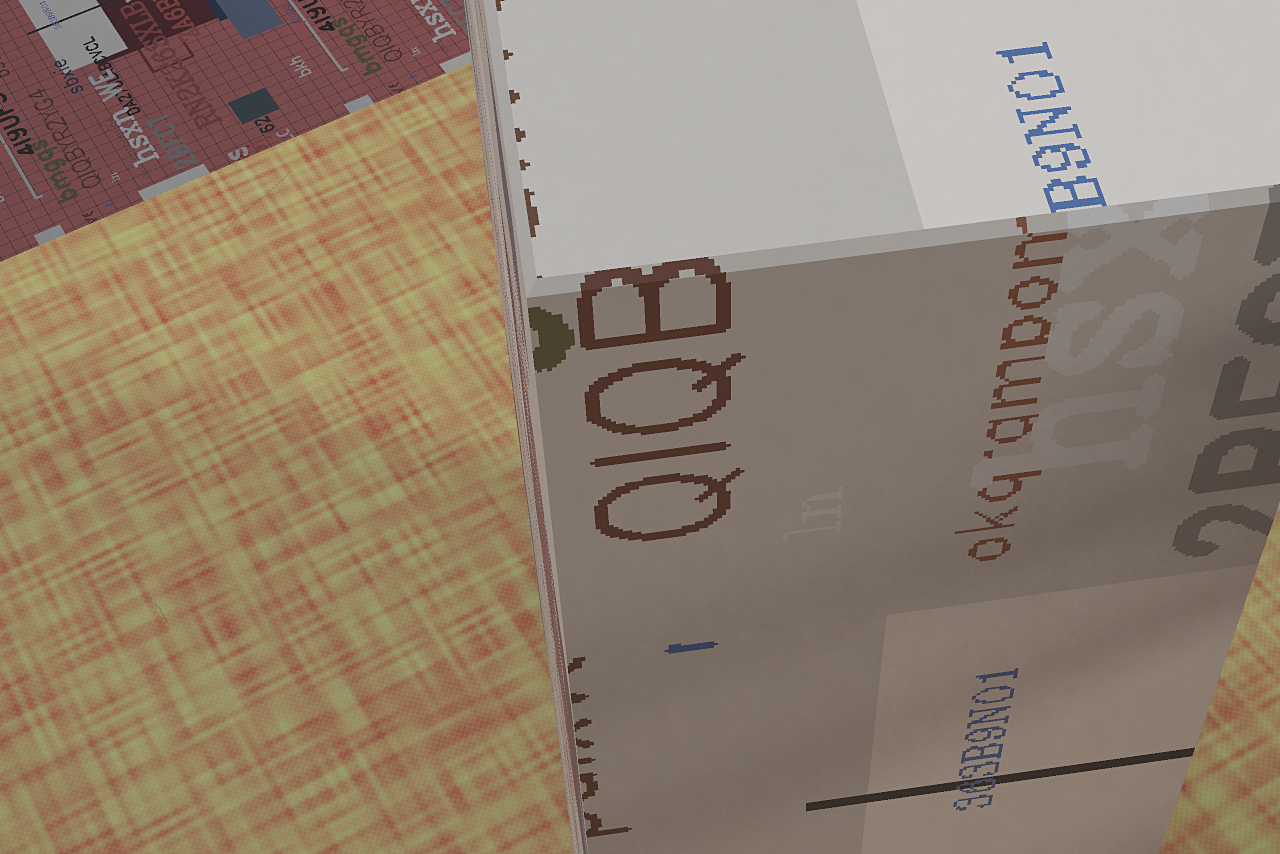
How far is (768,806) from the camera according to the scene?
0.197 m

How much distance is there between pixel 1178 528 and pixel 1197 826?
30.1 centimetres

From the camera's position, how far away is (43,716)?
477 mm

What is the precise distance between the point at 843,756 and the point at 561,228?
0.069 metres

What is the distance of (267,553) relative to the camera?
0.501 meters

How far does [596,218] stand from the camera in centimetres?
14.1

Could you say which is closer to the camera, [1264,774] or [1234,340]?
[1234,340]

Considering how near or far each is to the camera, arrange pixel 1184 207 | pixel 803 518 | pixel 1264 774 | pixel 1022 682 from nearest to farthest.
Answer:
pixel 1184 207, pixel 803 518, pixel 1022 682, pixel 1264 774

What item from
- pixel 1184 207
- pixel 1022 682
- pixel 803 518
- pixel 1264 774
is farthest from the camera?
pixel 1264 774

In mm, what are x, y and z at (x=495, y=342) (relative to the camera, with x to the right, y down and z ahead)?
(-35, -21, 536)

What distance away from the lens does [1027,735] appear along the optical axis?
0.193 m

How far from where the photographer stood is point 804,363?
5.79 inches

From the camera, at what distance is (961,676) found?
183mm

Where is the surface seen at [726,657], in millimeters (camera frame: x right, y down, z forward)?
(7, 18, 176)

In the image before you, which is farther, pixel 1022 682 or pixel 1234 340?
pixel 1022 682

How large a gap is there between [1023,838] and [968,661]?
3.5 centimetres

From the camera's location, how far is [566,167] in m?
0.144

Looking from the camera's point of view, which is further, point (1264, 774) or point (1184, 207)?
point (1264, 774)

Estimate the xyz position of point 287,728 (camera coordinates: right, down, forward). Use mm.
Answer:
(-76, 65, 473)

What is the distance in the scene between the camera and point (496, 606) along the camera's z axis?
1.608 feet

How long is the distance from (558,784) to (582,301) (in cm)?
33.5

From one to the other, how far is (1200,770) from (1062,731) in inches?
11.11

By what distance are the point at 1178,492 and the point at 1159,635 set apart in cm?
2.1
